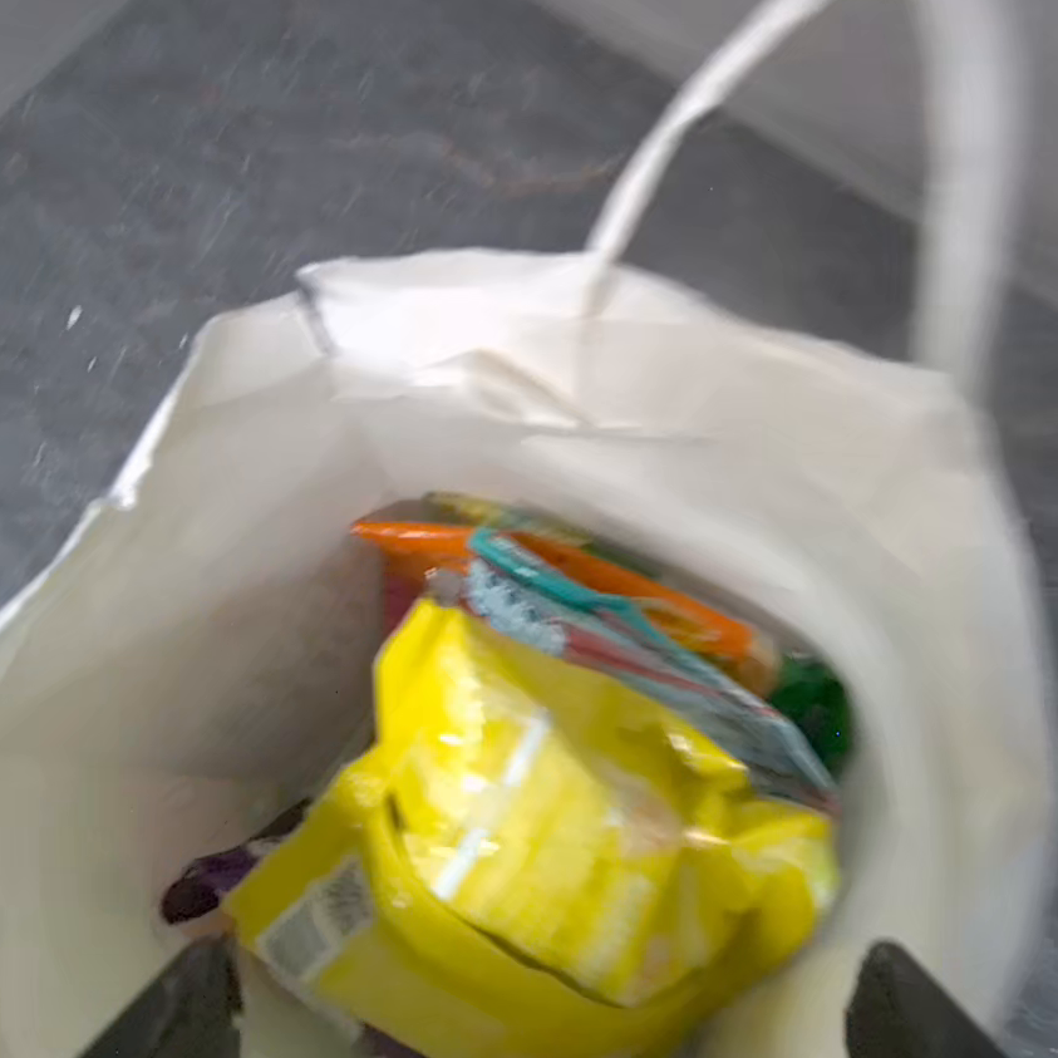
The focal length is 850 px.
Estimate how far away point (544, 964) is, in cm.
19.4
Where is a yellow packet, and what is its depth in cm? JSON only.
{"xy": [539, 880], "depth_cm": 19.3}
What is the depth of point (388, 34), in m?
0.518
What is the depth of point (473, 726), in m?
0.197
